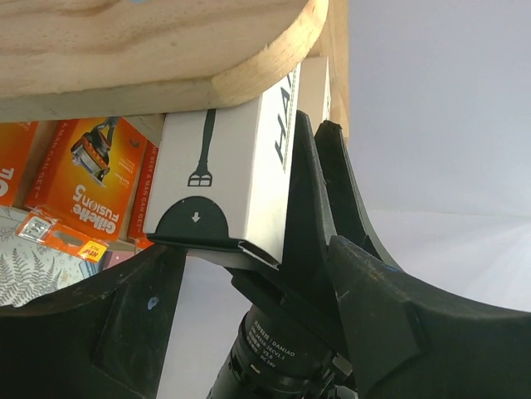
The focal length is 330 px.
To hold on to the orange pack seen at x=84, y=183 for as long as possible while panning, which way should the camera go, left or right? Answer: left
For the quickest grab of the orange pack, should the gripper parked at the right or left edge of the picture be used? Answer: left
